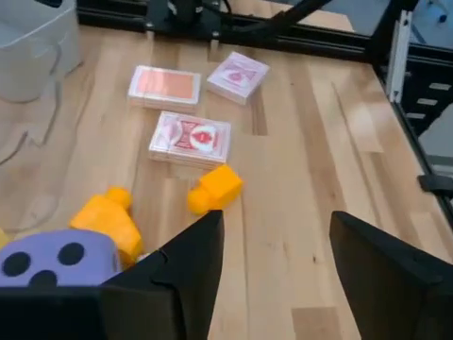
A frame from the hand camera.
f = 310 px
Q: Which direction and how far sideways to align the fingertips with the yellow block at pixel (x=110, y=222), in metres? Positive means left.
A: 0.143
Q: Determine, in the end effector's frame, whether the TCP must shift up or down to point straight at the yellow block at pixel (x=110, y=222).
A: down
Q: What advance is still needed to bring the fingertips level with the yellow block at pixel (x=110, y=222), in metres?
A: 0.151
